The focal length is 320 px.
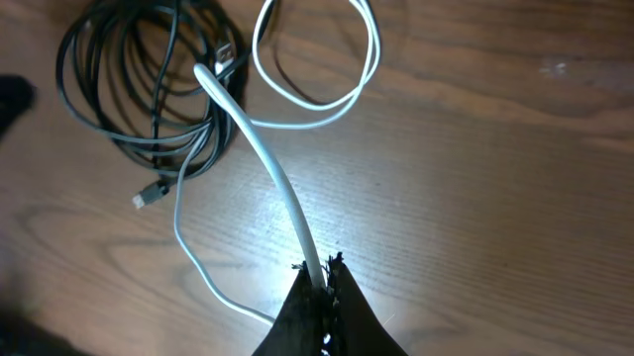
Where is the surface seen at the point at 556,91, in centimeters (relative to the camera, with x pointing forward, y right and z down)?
(22.2, 16.9, -6.0)

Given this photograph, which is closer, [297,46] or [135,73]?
[297,46]

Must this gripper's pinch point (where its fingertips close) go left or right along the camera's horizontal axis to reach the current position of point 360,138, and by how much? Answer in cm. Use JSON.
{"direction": "right", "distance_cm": 3.8}

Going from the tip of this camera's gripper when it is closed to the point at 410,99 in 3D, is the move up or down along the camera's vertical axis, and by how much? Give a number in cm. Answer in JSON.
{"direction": "up", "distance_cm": 9.4}

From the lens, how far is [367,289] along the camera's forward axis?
0.294 m

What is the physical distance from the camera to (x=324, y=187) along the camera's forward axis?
279 mm

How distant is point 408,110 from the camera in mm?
247

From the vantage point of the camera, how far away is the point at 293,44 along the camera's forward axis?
0.834 ft

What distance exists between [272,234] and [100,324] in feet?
0.880

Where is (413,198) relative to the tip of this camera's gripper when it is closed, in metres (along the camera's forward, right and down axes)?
(0.169, 0.082, -0.017)

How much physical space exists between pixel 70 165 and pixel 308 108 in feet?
0.876

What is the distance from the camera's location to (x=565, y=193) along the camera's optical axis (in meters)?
0.237

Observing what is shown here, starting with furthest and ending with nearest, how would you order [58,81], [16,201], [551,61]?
[16,201] > [58,81] > [551,61]

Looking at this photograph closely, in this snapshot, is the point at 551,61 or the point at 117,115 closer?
the point at 551,61

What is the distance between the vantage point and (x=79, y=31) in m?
0.293

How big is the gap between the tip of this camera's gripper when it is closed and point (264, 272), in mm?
233

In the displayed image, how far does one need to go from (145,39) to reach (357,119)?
0.658ft

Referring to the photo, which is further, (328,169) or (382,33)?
(328,169)

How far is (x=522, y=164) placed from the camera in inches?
9.40

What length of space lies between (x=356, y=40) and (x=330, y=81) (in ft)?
0.118

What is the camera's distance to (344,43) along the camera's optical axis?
246 millimetres

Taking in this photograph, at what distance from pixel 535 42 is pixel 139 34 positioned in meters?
0.315

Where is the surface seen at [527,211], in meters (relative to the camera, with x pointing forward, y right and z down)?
(0.246, 0.165, 0.027)

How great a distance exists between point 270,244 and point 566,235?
24.3cm

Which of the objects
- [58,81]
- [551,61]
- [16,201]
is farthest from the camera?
[16,201]

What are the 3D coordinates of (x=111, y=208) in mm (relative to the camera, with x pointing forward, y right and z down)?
(339, -215, 33)

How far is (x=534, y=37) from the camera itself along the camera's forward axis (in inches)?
8.55
